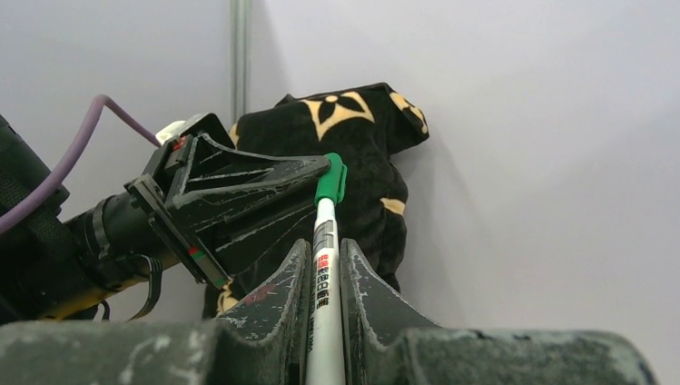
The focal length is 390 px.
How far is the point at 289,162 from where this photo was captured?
0.22 metres

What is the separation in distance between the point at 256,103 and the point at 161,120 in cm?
24.1

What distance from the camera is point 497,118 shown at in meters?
0.68

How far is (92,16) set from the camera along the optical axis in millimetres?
612

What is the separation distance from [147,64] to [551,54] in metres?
0.69

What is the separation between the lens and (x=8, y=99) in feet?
1.72

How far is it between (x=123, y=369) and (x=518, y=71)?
2.382 ft

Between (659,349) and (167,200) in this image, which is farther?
(659,349)

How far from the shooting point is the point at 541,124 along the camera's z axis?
2.110 ft

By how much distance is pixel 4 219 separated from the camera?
0.20 metres

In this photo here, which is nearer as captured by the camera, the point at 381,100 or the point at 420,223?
the point at 381,100

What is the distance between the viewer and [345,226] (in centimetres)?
63.7

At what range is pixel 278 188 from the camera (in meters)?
0.21

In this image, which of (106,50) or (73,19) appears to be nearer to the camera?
(73,19)

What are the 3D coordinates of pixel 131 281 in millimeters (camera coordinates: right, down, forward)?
(-128, 54, 240)

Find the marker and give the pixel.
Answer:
(322, 246)

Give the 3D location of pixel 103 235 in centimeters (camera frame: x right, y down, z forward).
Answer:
(-14.0, 2.6, 23.1)

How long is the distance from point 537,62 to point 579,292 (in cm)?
38.7
